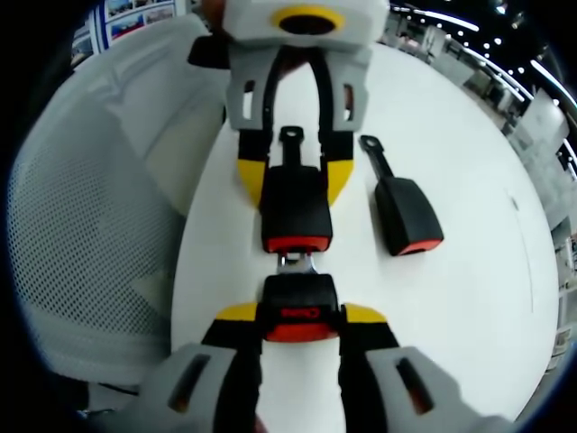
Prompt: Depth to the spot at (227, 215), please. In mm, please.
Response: The spot at (227, 215) sits about 162 mm away.

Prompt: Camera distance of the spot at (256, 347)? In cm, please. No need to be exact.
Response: It's 7 cm away.

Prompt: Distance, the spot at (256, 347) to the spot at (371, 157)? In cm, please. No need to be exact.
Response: Around 21 cm.

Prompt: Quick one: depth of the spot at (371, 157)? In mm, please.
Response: I'd estimate 202 mm.

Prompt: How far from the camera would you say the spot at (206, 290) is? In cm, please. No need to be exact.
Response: Close to 13 cm.

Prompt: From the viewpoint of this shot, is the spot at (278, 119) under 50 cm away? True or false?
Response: true

